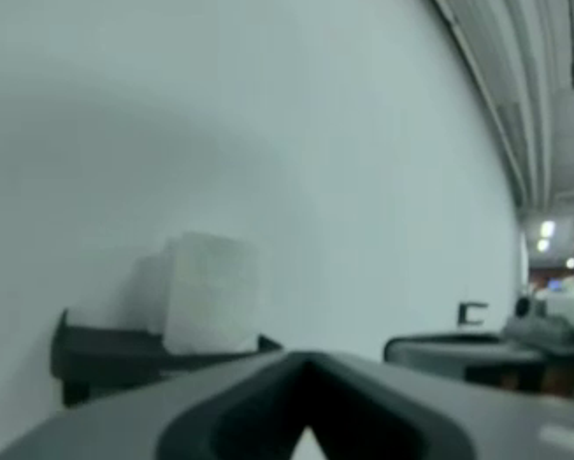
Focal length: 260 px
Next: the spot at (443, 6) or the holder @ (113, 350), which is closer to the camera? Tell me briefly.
The holder @ (113, 350) sits closer.
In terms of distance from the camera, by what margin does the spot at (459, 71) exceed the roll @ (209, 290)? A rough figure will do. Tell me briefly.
About 103 centimeters further away.
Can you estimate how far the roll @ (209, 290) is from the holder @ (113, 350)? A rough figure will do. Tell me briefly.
8 centimeters or so.
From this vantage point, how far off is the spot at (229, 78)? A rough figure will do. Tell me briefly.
Depth: 31 centimeters.
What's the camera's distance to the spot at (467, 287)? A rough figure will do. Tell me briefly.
Somewhere near 102 centimeters.
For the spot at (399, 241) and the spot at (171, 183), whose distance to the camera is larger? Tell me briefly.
The spot at (399, 241) sits farther back.
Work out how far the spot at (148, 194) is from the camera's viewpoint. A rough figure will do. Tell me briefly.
About 25 centimeters from the camera.
